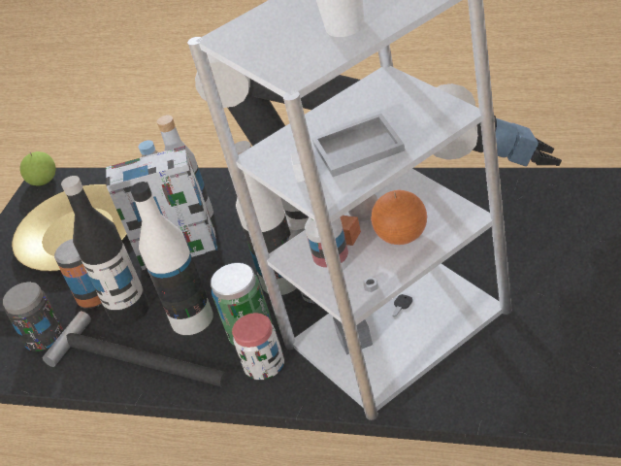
In terms of distance to the camera, which is greater: the bottle at column 171, row 266 or pixel column 37, row 249?
Pixel column 37, row 249

In terms of distance to the camera, which is greater: pixel column 374, row 219 or the jar at column 32, row 316?
The jar at column 32, row 316

In terms of distance to the camera, which is greater: pixel column 298, row 89 or pixel column 34, row 345?
Pixel column 34, row 345

Where along the depth axis is pixel column 50, row 313, counting from the camera? Report lengths in cm.
173 cm

How much distance separates the camera from the box at column 169, row 196? Report lengths in cm.
176 cm

What distance separates pixel column 404, row 320 from the camera? Report lengths in cm.
162 cm

